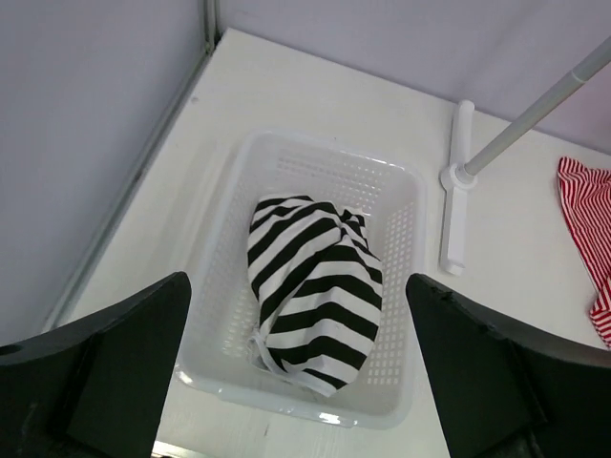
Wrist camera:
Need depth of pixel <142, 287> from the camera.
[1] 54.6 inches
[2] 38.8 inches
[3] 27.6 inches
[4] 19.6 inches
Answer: 4
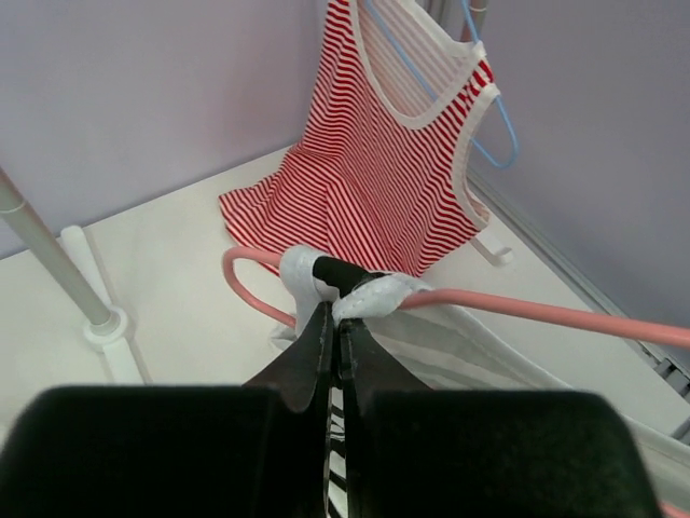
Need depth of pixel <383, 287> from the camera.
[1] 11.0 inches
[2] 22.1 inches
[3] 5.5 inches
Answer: 3
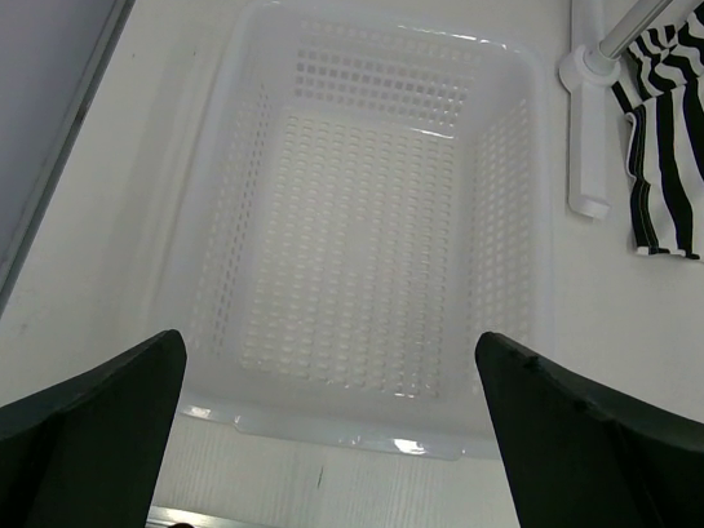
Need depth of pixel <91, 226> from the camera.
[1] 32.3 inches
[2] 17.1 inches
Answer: 2
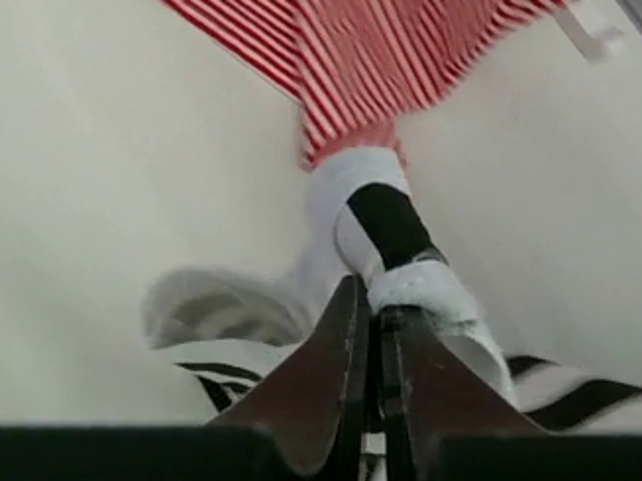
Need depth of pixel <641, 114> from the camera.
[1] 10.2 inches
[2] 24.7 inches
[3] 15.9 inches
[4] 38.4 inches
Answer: 2
